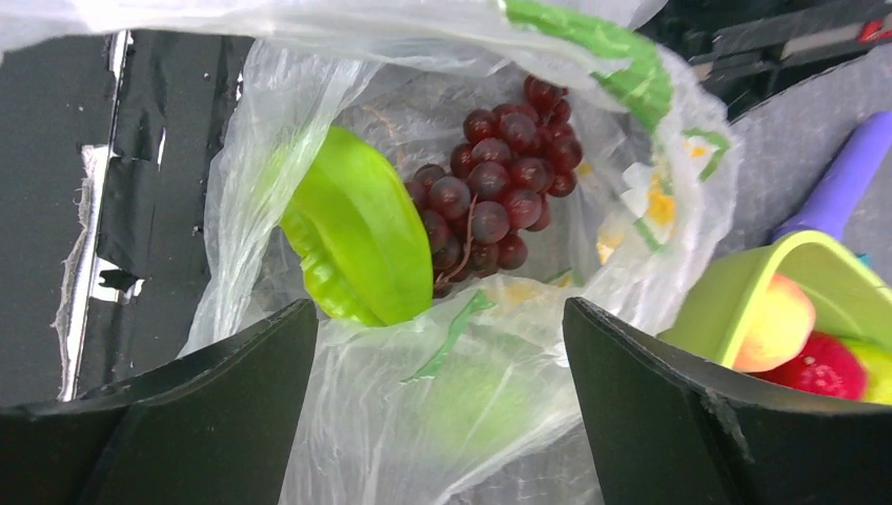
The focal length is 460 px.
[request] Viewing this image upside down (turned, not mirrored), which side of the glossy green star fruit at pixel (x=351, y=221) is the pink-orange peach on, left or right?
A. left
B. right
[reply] A
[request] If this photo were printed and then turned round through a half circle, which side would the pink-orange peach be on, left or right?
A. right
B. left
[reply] B
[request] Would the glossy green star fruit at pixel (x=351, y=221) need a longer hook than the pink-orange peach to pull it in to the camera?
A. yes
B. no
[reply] B
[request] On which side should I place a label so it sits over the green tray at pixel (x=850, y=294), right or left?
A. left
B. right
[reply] B
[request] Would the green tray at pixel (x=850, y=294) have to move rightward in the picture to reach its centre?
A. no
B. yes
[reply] A
